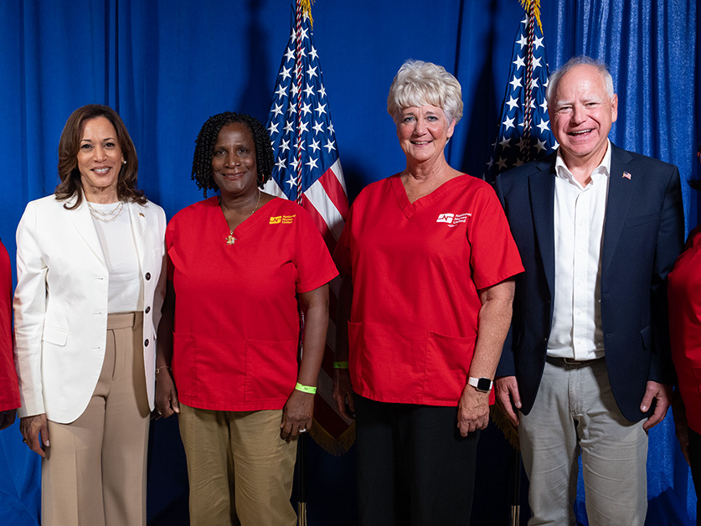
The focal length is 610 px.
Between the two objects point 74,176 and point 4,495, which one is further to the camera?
point 4,495

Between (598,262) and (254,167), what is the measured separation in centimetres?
116

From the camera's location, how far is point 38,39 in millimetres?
2925

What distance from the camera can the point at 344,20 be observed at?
9.84 ft

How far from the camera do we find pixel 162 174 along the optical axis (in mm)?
3048

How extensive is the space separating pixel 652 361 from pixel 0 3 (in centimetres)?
319

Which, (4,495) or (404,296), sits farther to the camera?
(4,495)

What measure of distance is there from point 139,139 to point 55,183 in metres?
0.46

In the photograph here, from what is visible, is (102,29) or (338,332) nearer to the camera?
(338,332)

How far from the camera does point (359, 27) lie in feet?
9.81

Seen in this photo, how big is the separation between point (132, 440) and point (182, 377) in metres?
0.29

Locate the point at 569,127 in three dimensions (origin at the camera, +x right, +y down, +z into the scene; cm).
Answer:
(69, -43, 193)

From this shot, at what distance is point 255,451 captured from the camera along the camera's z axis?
198 centimetres

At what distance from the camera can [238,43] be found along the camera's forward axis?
9.92ft

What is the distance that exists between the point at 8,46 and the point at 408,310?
7.88 feet

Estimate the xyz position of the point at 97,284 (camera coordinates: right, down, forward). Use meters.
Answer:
(-0.80, 0.07, 1.93)

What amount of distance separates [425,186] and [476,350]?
0.55 meters

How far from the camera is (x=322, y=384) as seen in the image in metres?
2.60

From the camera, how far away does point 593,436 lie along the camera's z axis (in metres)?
1.97

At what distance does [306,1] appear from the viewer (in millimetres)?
2675

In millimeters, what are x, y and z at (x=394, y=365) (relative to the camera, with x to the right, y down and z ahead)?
(136, 316, 1885)
